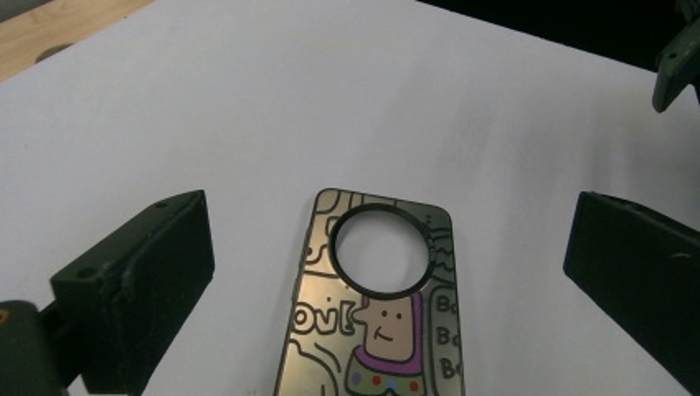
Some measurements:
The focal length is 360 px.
The 3D distance between the point at (494, 146) and the case located at (375, 314) comes to 6.5in.
Seen from the camera, the point at (494, 146) lies at a depth of 10.4in.
The z-distance from the camera to the case located at (375, 314) is 6.5in.
Judging by eye, the point at (169, 154) is 8.8in from the camera.
The point at (491, 149) is more remote from the camera than the point at (385, 210) by 2.2in.
Between the point at (387, 240) and the point at (202, 53), the one that comes first in depth is the point at (387, 240).
The point at (387, 240) lies at a distance from the point at (385, 210) of about 0.7in.
In camera coordinates, the point at (27, 216) has a depth of 7.3in.
